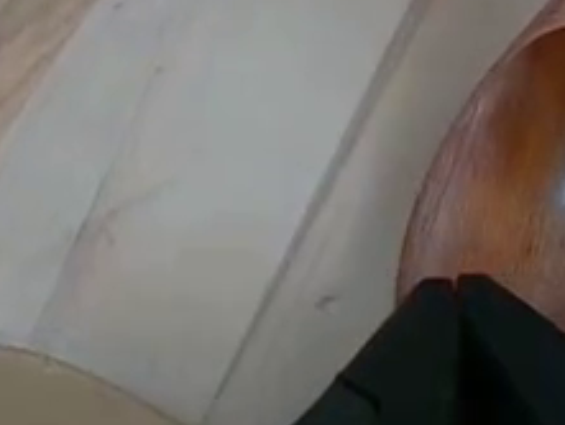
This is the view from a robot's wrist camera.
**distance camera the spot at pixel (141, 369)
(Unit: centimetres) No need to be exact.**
About 11 centimetres from the camera.

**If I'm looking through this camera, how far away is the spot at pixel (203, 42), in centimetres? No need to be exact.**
About 13 centimetres from the camera.

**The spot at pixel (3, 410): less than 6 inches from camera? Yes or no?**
yes

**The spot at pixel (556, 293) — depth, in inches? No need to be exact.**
The depth is 5 inches.

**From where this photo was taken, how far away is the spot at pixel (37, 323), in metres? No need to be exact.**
That's 0.11 metres.

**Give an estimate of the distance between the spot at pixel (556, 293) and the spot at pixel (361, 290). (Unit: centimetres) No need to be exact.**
Looks like 3 centimetres.

